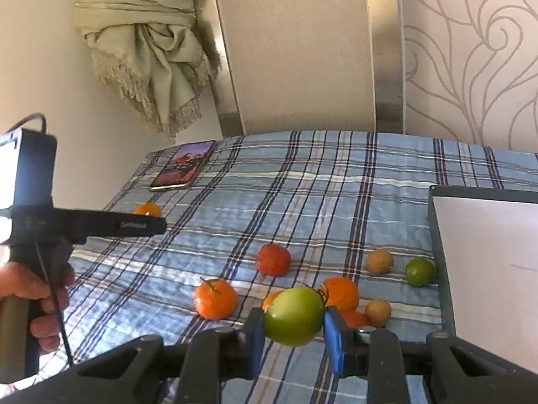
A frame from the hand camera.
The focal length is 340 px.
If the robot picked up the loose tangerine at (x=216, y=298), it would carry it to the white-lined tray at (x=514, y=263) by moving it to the right in the frame.
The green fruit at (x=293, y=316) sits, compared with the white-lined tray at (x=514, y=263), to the left in the photo.
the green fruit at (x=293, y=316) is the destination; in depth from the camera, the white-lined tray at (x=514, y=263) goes closer
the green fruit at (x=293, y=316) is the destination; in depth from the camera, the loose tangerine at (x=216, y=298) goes closer
